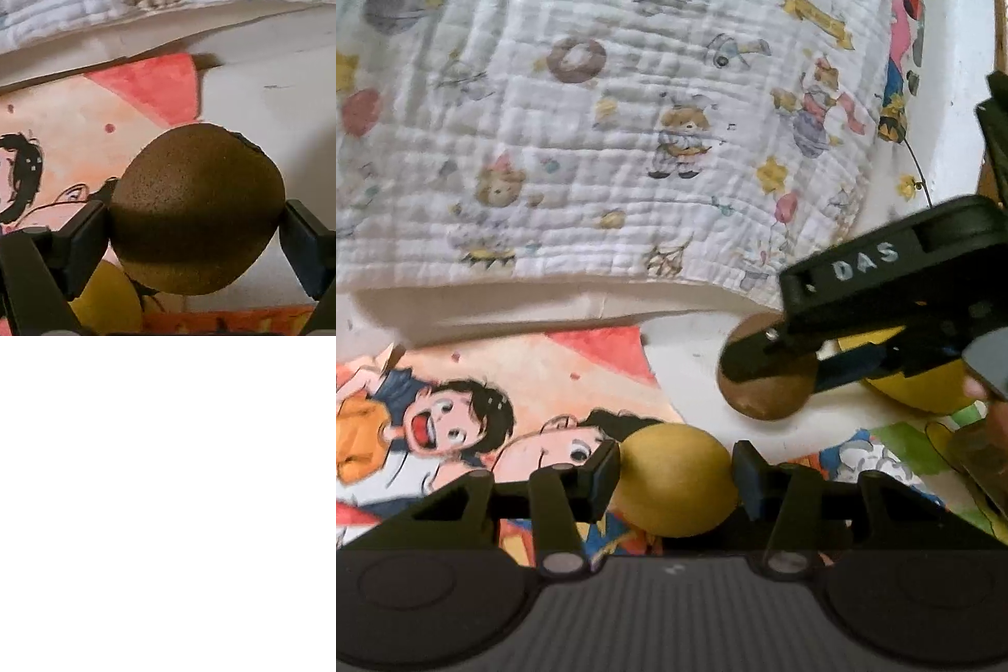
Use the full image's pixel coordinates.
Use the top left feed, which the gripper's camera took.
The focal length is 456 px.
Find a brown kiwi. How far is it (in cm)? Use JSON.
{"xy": [195, 212], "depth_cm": 12.4}
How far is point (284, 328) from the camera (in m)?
0.178
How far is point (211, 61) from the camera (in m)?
0.289
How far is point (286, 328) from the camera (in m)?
0.177
